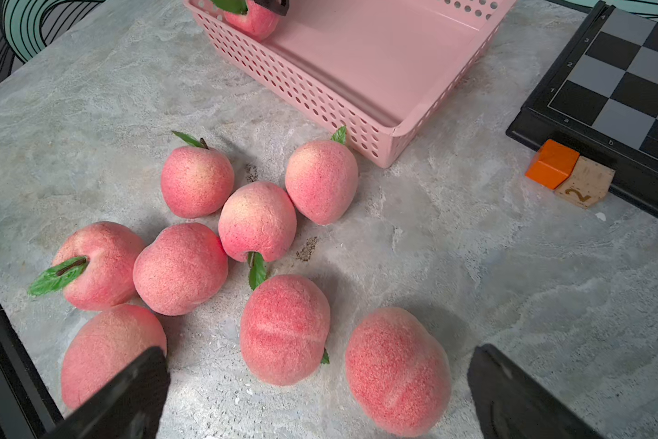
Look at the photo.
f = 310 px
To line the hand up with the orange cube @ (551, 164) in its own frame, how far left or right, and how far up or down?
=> Right: 22.7 cm and down: 2.6 cm.
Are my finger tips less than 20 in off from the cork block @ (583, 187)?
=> Yep.
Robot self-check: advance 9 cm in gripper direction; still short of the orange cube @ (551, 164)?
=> Yep.
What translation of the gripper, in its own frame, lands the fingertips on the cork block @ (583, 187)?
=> Right: 24.8 cm, down: 4.0 cm and forward: 19.3 cm.
